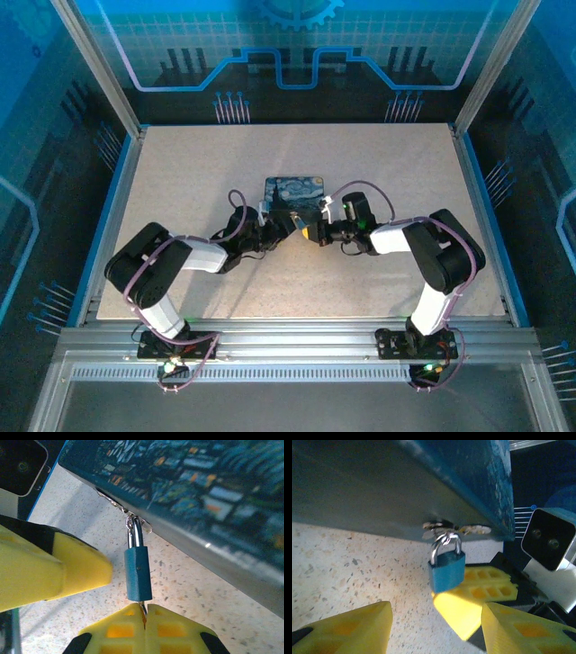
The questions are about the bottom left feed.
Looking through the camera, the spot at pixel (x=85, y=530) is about 10.2 inches away.
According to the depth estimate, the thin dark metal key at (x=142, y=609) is 3.3 inches from the camera.
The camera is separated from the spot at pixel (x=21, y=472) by 5.2 inches.
